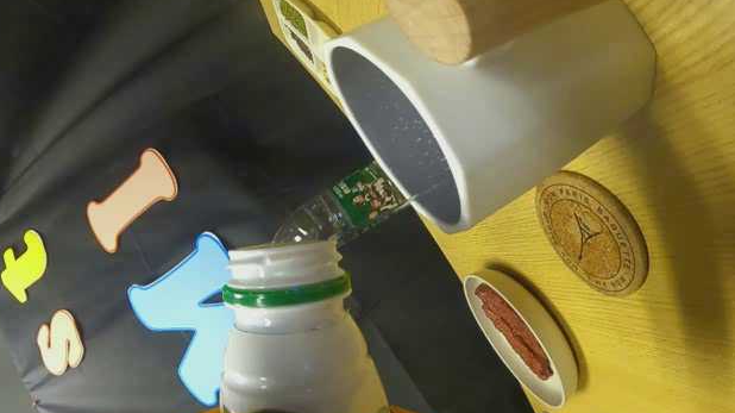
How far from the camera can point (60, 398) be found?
688 millimetres

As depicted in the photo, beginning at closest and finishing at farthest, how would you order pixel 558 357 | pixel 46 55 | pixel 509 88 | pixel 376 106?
1. pixel 509 88
2. pixel 376 106
3. pixel 558 357
4. pixel 46 55

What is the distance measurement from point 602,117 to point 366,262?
61.2cm

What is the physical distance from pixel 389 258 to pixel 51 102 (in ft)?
2.907

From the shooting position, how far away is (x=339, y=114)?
0.767 m

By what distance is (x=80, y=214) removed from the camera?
0.760 metres

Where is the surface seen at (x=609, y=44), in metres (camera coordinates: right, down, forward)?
(0.077, -0.061, 0.095)

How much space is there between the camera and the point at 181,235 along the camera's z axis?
0.745 m

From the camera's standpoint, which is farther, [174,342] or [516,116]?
[174,342]

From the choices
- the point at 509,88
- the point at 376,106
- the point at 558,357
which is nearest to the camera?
the point at 509,88

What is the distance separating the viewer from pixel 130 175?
0.768 m

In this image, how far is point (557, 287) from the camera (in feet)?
0.945

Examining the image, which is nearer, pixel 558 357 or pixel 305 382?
pixel 305 382

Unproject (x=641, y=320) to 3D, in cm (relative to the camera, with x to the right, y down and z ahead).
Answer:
(17.8, 7.3, 19.3)

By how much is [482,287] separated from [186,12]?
33.60 inches

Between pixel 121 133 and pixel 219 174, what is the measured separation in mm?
294

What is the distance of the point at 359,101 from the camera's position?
0.137 metres

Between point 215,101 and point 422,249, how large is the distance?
55.8 centimetres

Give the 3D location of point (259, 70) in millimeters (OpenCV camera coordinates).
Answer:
(-222, -346, 784)

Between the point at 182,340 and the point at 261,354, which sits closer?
the point at 261,354

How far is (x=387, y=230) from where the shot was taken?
708 millimetres

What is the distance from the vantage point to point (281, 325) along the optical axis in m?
0.097

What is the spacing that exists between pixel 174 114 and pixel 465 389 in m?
0.893
